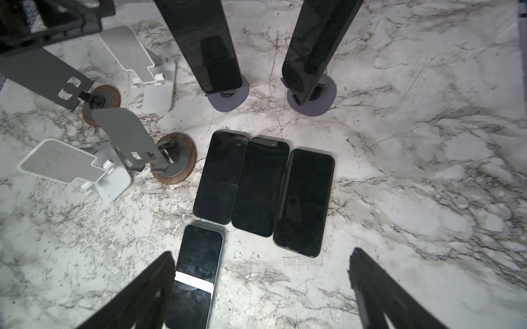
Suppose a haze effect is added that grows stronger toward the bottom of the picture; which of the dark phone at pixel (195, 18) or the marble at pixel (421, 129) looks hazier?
the marble
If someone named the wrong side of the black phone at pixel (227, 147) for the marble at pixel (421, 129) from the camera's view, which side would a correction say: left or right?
right
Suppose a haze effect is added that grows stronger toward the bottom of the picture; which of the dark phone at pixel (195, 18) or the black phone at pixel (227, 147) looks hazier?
the black phone
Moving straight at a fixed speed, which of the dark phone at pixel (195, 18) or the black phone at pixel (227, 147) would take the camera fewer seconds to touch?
the dark phone
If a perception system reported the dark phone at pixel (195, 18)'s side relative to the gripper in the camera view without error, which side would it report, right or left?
left
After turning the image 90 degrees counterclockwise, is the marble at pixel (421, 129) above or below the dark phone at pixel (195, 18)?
above
